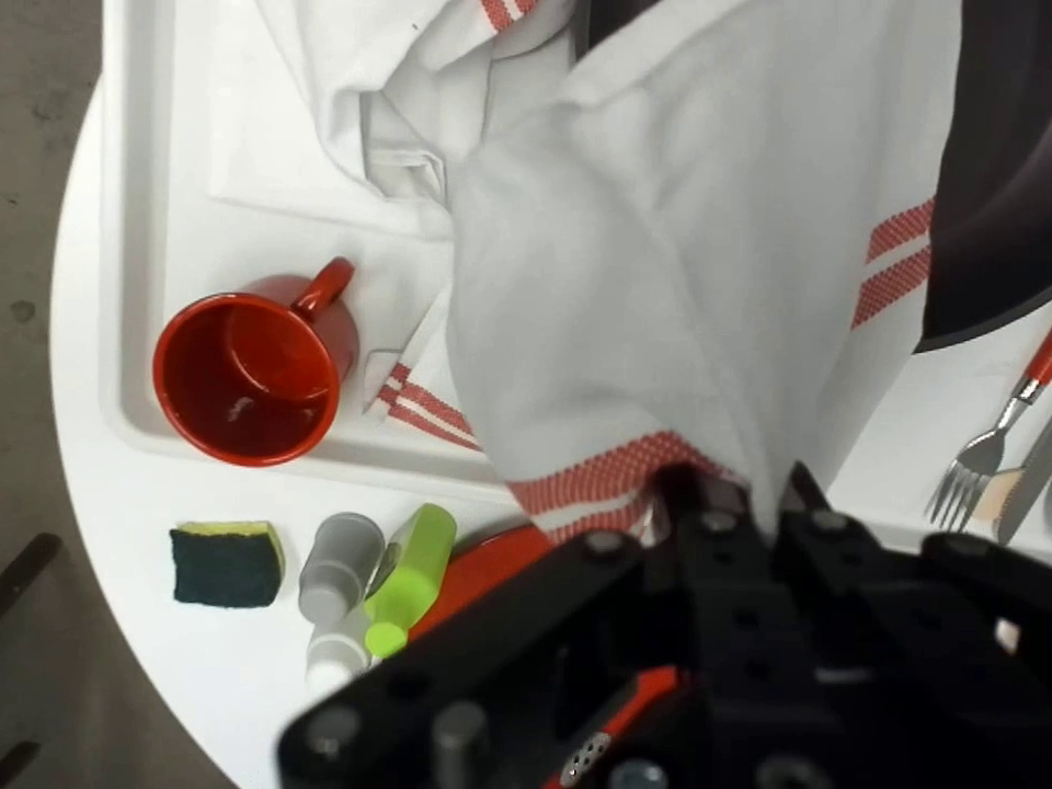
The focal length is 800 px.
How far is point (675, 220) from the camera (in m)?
0.15
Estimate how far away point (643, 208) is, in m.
0.15
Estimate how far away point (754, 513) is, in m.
0.14
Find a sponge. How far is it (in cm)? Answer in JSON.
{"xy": [227, 565], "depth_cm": 51.2}
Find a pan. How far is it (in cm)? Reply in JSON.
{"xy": [1043, 185], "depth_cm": 42.3}
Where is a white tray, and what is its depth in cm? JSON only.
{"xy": [136, 275], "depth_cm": 45.1}
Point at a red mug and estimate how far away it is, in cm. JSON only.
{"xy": [249, 373], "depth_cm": 48.1}
